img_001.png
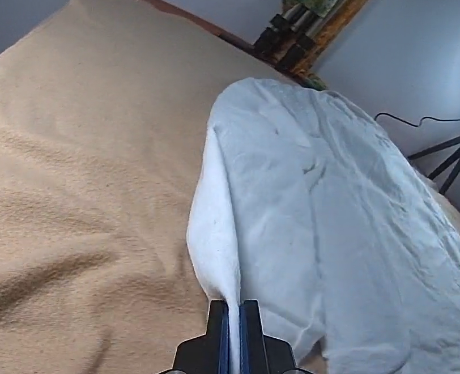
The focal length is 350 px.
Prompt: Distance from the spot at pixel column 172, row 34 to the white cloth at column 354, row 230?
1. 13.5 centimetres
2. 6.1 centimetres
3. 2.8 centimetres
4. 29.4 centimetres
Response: 4

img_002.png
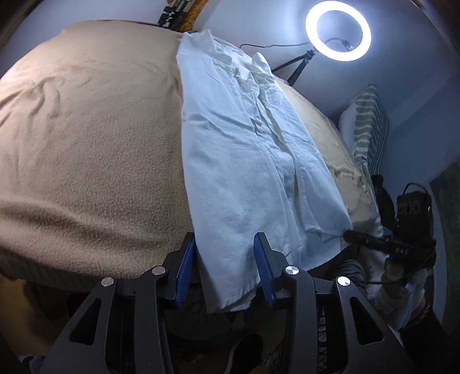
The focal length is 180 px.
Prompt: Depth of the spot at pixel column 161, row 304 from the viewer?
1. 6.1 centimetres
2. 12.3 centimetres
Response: 1

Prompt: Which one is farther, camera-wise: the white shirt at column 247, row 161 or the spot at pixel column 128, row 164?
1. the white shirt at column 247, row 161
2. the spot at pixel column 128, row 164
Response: 1

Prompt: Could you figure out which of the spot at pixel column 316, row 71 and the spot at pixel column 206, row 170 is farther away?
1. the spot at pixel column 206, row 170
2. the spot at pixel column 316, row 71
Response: 2

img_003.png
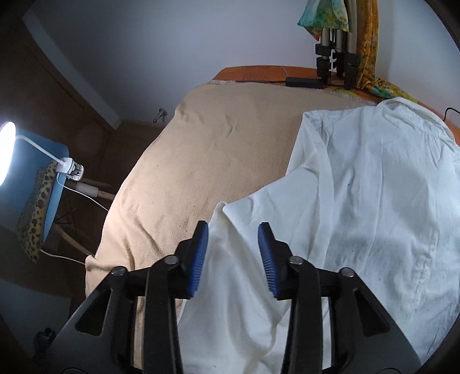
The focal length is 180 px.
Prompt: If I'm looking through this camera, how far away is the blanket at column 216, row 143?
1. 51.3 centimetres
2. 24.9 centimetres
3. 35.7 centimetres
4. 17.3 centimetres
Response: 2

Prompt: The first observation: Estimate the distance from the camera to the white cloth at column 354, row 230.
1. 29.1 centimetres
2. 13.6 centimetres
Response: 1

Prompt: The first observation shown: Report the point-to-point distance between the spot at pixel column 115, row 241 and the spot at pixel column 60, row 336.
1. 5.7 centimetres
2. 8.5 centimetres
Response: 1

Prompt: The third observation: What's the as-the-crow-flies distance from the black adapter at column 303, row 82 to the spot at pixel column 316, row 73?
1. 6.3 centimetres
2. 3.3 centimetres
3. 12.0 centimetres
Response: 1

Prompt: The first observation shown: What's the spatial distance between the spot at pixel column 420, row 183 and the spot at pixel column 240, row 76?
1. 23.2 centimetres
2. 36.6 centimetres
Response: 2

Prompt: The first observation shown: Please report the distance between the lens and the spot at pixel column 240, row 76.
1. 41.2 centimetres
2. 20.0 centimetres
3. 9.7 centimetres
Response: 1

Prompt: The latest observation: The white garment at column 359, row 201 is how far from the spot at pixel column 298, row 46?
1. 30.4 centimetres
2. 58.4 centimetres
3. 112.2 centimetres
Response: 1

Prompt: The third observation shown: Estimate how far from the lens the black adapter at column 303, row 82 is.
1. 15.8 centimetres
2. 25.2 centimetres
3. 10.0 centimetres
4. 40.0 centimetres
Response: 2

